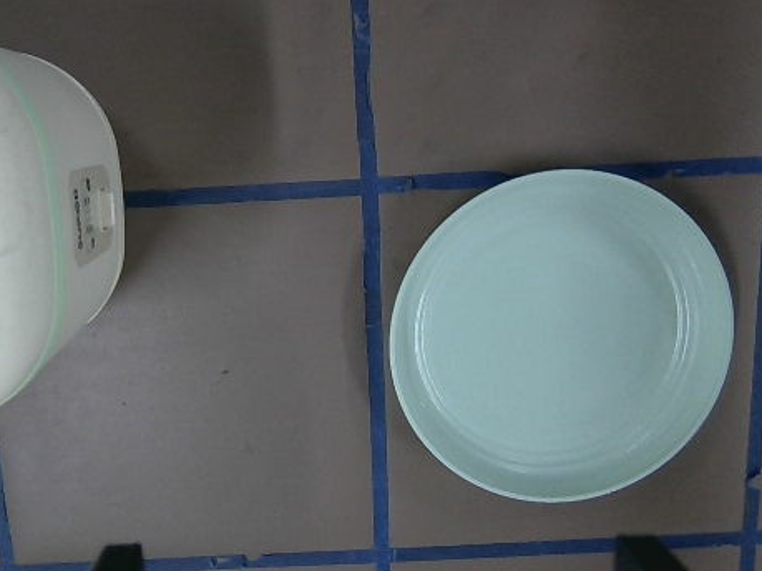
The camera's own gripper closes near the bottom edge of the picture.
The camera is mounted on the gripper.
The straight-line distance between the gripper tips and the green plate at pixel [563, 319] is 0.33 meters.
